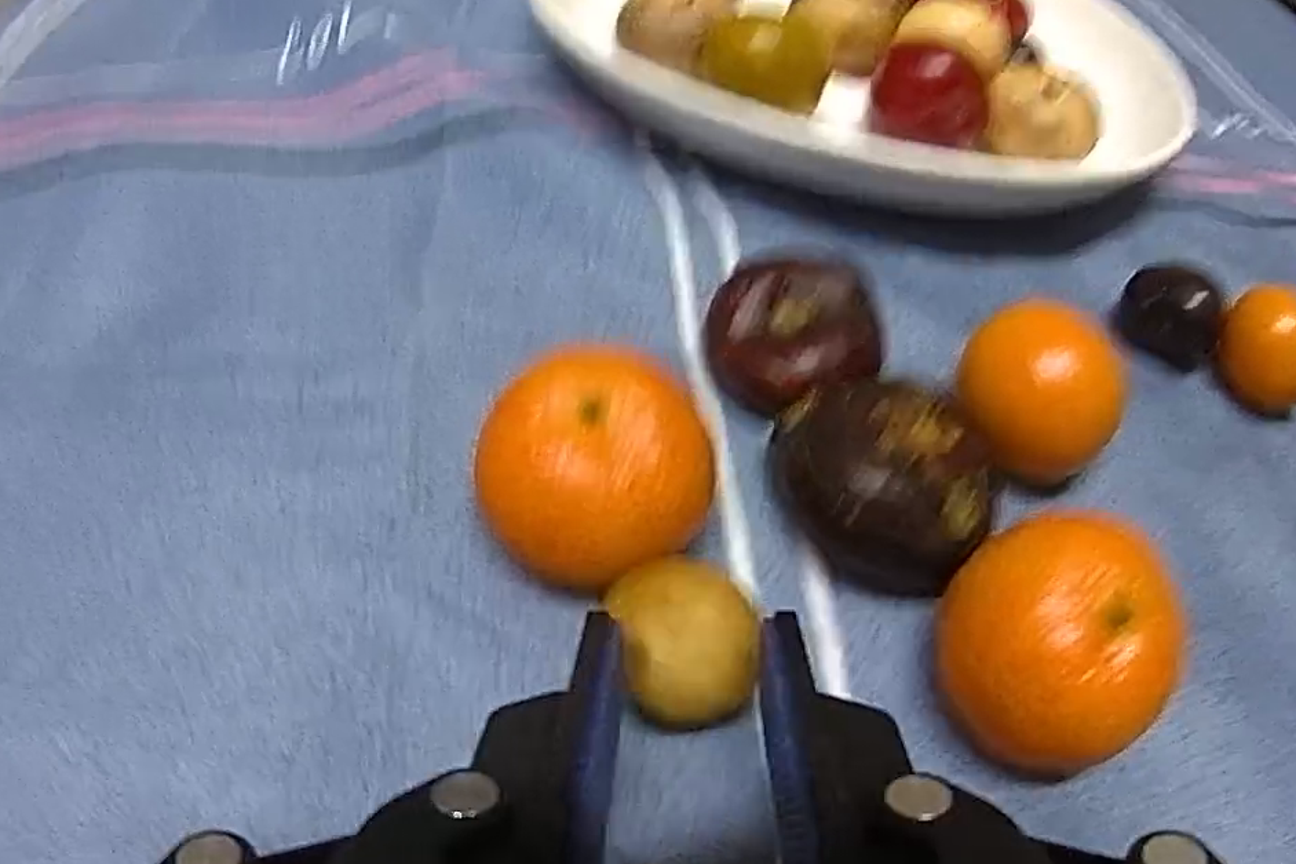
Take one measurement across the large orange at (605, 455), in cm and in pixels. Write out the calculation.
Actual span ≈ 4.2 cm
Edges: (485, 518), (695, 409)
Span in the image = √((695 − 485)² + (518 − 409)²) = 237 px
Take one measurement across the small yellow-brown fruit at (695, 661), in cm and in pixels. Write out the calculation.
Actual span ≈ 2.9 cm
Edges: (664, 558), (714, 724)
Span in the image = √((714 − 664)² + (724 − 558)²) = 173 px
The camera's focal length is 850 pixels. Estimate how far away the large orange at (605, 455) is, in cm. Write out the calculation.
Distance from the camera = focal length × actual span ÷ span in the image = 850 × 4.2 ÷ 237 = 15.1 cm
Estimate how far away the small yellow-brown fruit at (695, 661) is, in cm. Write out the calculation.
Distance from the camera = focal length × actual span ÷ span in the image = 850 × 2.9 ÷ 173 = 14.2 cm
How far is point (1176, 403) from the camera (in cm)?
20.6
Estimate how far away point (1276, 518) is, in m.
0.181
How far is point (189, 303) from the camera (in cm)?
19.7
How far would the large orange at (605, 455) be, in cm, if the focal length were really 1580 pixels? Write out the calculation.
Distance from the camera = focal length × actual span ÷ span in the image = 1580 × 4.2 ÷ 237 = 28.0 cm
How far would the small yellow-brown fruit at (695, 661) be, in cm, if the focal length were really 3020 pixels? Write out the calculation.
Distance from the camera = focal length × actual span ÷ span in the image = 3020 × 2.9 ÷ 173 = 50.6 cm
